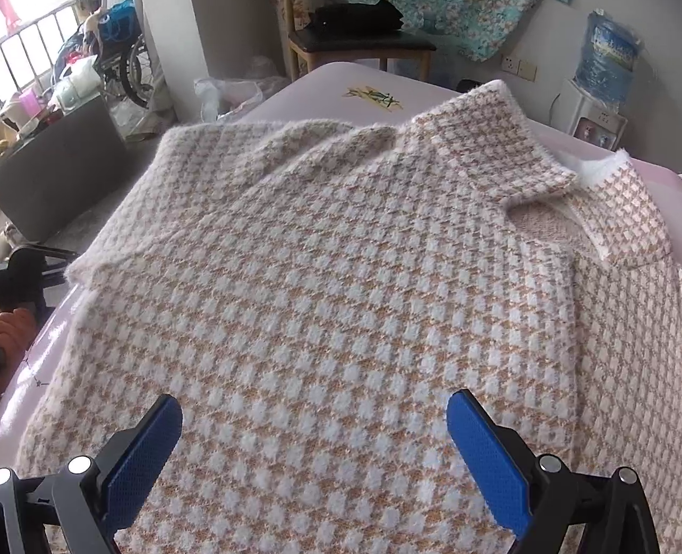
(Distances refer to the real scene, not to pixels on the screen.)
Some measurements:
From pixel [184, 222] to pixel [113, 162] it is 1175 mm.
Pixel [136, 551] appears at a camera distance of 85 mm.
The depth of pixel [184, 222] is 192 mm.
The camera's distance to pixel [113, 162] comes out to 983 mm.
